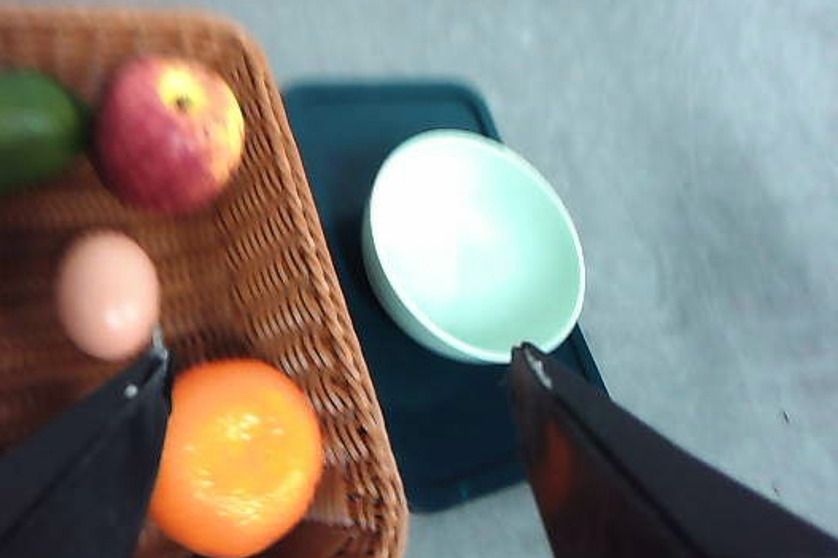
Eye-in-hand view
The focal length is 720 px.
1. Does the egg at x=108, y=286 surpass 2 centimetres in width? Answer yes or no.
Yes.
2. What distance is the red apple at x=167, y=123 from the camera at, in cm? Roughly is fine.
Roughly 33 centimetres.
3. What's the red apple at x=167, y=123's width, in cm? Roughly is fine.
Roughly 7 centimetres.
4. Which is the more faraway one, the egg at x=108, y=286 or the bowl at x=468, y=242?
The bowl.
